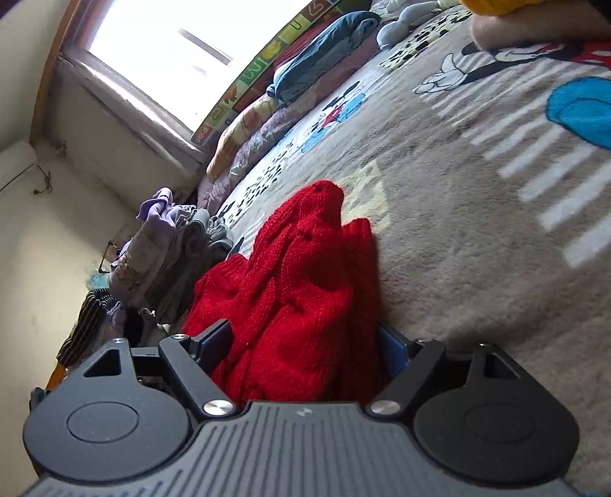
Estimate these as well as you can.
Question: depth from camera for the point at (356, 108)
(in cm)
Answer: 47.1 cm

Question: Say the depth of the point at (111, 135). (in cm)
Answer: 163.3 cm

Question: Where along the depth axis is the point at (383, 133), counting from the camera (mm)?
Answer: 300 mm

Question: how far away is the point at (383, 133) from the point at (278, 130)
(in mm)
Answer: 940 mm

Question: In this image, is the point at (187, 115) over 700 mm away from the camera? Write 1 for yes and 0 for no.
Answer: 1

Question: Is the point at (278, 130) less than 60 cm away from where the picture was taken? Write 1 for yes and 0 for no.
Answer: 0

